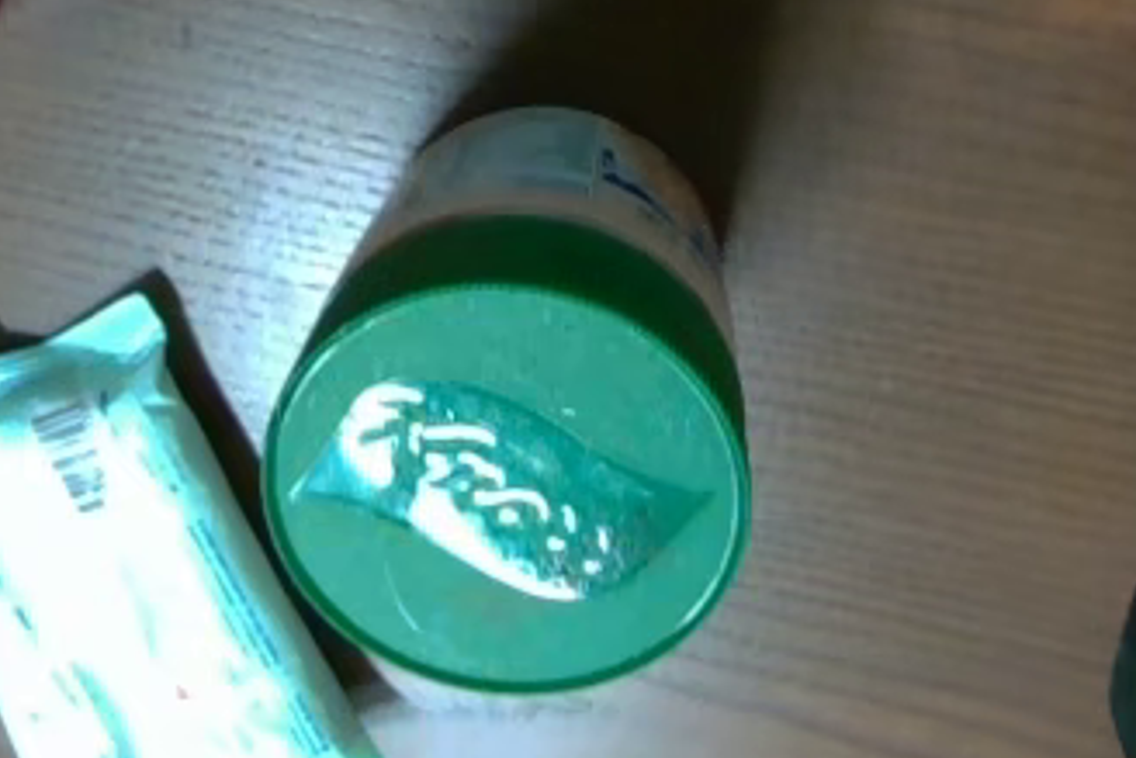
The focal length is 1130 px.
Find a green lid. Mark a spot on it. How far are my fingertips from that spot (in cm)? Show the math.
Where the fingertips would meet: pixel (523, 691), depth ≈ 9.5 cm
Green lid: pixel (510, 486), depth ≈ 14.9 cm
Ahead = object depth - fingertip depth = 14.9 - 9.5 = 5.4 cm
Right of the fingertips ≈ -0.2 cm
Down from the fingertips ≈ -0.7 cm
Straight-line distance = √(ahead² + right² + down²) = √(5.4² + (-0.2)² + (-0.7)²) = 5.4 cm
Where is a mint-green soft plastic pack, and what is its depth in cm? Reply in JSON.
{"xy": [25, 468], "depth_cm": 23.7}
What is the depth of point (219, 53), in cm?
21.6
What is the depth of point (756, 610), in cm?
25.6
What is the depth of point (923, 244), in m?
0.217
